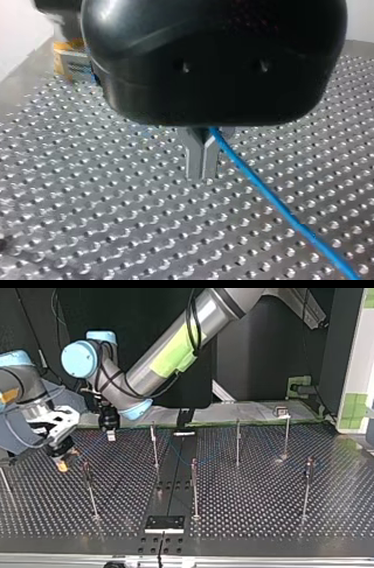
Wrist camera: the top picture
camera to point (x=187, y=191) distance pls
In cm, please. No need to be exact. 35
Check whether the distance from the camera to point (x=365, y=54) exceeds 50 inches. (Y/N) N
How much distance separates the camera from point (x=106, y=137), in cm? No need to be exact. 40
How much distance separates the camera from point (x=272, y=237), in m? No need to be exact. 0.32
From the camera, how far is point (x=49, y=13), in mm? 222
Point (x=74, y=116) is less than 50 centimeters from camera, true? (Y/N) Y
